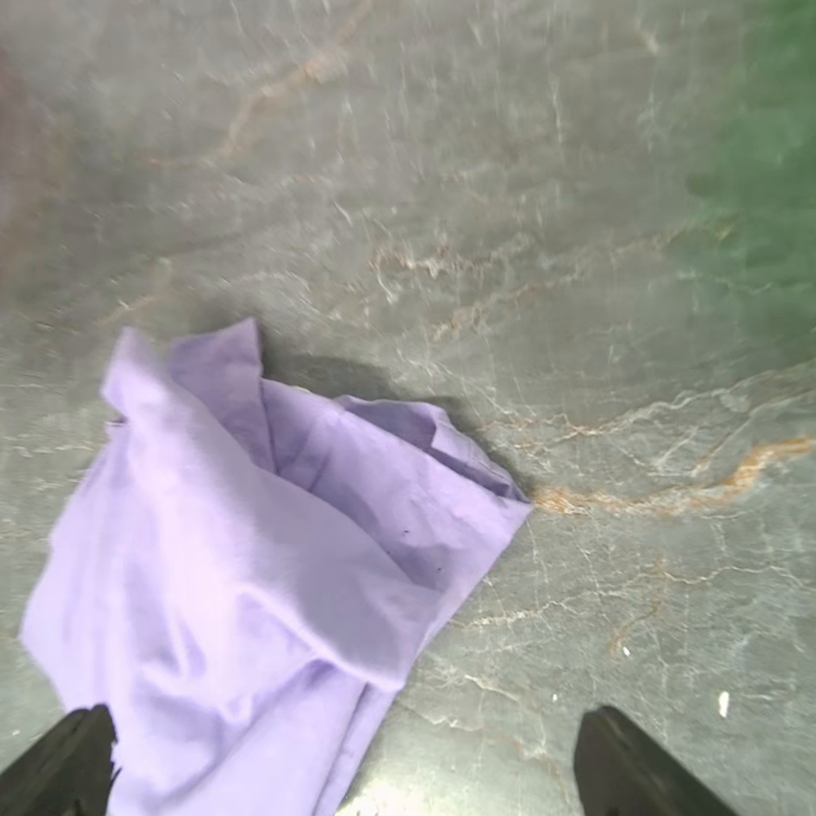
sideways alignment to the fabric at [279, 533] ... Left: 0.03 m.
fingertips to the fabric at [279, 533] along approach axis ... 0.10 m.
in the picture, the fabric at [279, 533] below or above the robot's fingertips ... Above.
